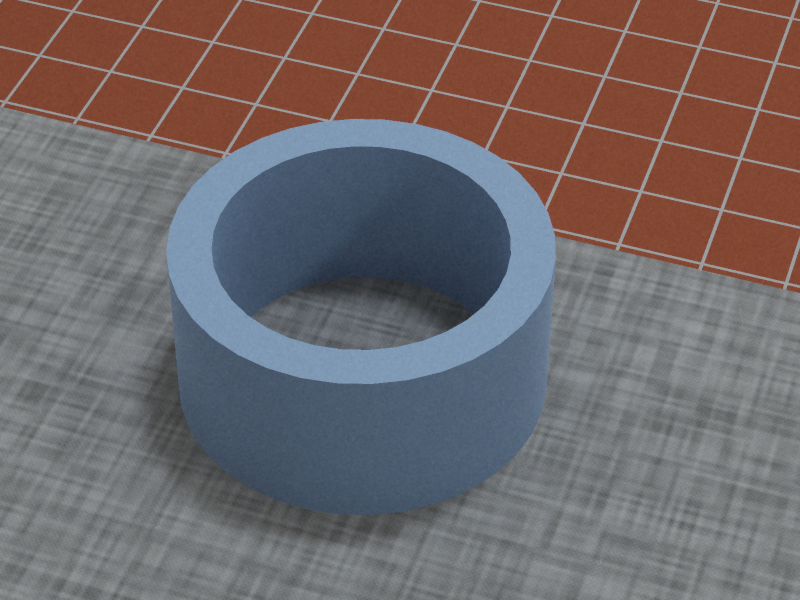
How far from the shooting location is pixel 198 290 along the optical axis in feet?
1.844

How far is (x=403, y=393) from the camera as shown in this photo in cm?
54.3

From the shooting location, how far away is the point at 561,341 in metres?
0.617

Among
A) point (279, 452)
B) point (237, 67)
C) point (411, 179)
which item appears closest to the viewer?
point (279, 452)

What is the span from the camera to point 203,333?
0.553m

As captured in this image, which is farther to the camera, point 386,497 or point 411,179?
point 411,179

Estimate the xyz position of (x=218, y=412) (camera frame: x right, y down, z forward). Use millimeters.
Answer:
(-46, 28, 568)

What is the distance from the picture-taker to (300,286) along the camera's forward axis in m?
0.631

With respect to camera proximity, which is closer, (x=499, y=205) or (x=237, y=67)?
(x=499, y=205)

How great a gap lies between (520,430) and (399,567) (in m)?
0.050

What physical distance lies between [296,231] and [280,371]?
8.3cm

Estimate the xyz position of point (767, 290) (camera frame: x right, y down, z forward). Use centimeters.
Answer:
(10.3, -0.3, 63.2)

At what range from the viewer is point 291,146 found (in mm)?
602

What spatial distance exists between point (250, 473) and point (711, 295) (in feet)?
0.472

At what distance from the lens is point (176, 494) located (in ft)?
1.894

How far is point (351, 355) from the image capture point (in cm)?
54.6

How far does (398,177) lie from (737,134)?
3.428 feet

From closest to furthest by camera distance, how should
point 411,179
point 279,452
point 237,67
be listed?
1. point 279,452
2. point 411,179
3. point 237,67

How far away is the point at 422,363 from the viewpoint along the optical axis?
1.785 feet

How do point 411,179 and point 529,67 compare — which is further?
point 529,67

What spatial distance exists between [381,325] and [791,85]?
43.00 inches

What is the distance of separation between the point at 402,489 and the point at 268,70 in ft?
3.703

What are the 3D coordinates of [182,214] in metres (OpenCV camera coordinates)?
(-0.056, -0.022, 0.582)
